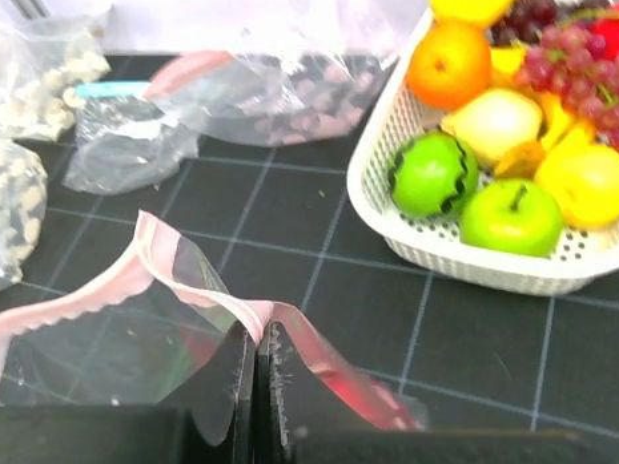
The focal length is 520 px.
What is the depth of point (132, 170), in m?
0.649
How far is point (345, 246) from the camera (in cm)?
53.0
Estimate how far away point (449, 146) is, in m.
0.453
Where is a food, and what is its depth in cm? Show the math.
Pixel: (511, 217)
Edge pixels: (466, 207), (562, 225)
Apparent span = √((562 − 466)² + (225 − 207)²) = 98 px
Physical span ≈ 7.4 cm
Distance from the camera = focal length × physical span / apparent span = 520 × 7.4 / 98 = 39.3 cm
